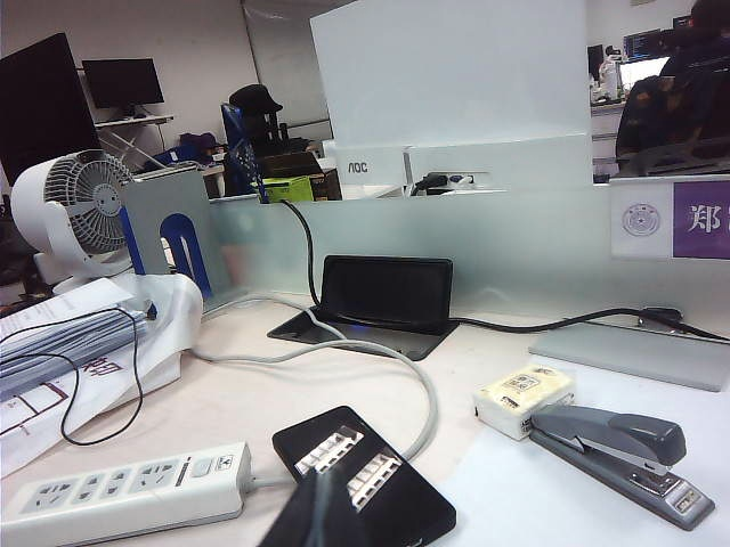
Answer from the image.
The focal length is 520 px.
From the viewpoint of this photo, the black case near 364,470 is 41.7 centimeters away.
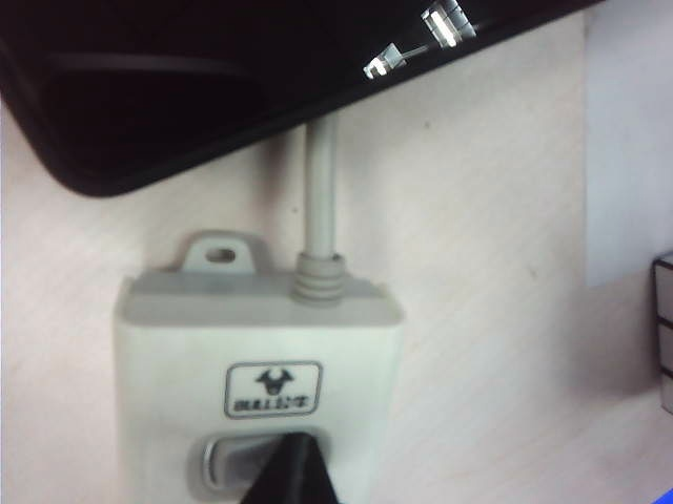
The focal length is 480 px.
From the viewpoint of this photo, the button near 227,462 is 9.5 centimeters away.
